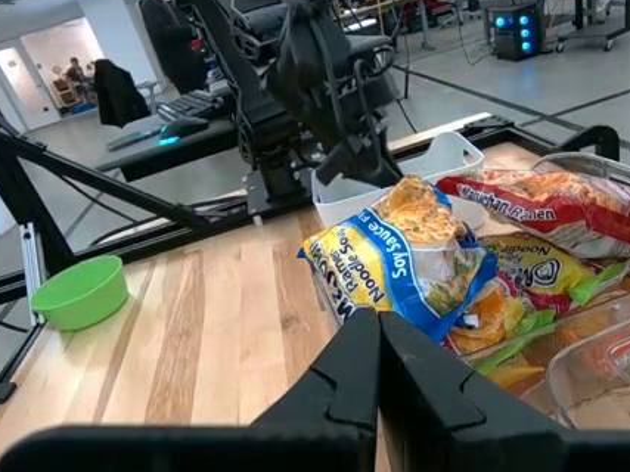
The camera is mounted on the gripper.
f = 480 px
Judging by depth only, is point (449,14) nearer to the viewer than point (435,118)?
a. No
b. Yes
=> a
How far into the scene is point (86,419), counting from the camera?
a. 0.67 m
b. 0.30 m
c. 0.45 m
d. 0.21 m
=> c
Figure out the depth difference between point (586,86) and the closer point (385,345)
a. 3.44 m
b. 1.65 m
c. 7.16 m
=> a
